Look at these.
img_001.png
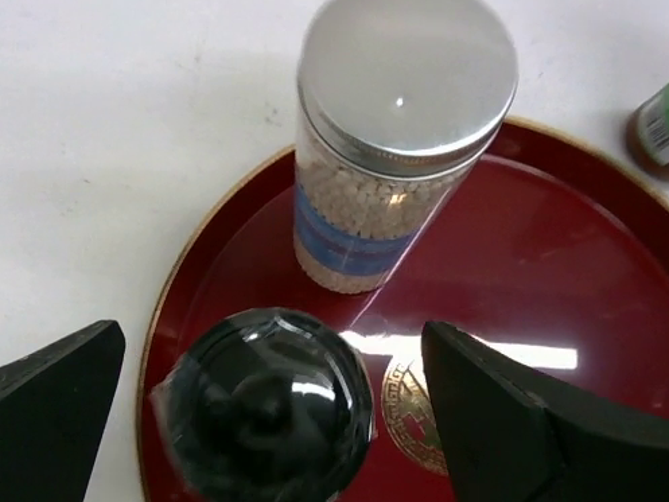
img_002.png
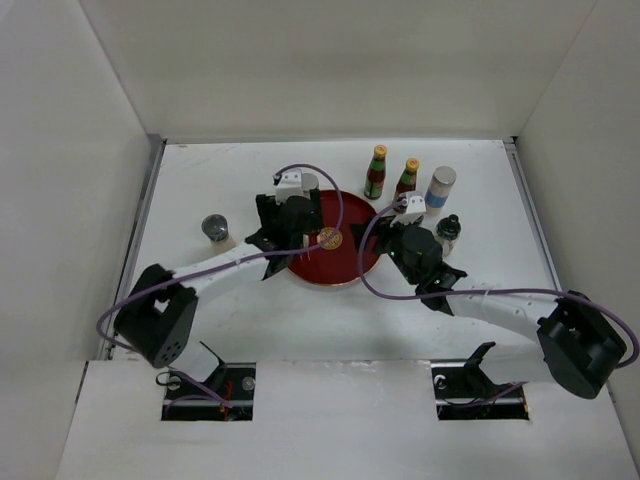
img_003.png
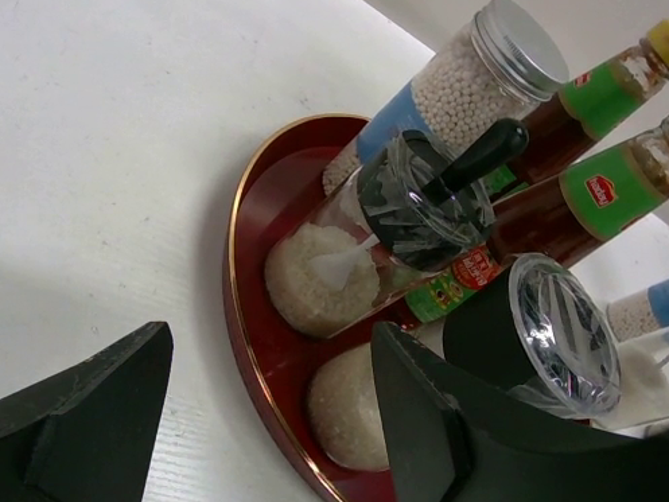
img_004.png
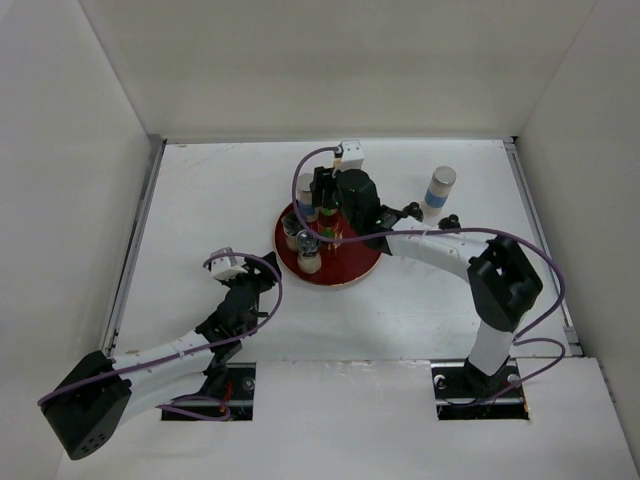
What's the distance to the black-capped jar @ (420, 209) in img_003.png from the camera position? It's about 21.9 cm away.
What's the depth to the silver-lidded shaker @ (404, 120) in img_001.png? Estimated at 13.9 cm.
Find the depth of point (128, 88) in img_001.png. Its depth is about 30.2 cm.
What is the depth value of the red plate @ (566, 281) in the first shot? Estimated at 29.1 cm.
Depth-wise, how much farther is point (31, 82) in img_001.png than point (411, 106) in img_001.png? Point (31, 82) in img_001.png is 15.7 cm farther back.
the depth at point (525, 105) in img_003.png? It's about 28.2 cm away.
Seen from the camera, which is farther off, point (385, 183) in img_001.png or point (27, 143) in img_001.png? Point (27, 143) in img_001.png is farther.
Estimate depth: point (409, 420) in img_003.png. About 10.3 cm.
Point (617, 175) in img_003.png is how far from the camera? It's 25.3 cm away.
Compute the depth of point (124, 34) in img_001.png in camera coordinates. 31.3 cm or so.
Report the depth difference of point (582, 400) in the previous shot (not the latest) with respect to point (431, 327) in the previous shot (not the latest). Depth difference is -4.3 cm.
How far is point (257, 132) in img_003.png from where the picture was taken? Approximately 35.4 cm.
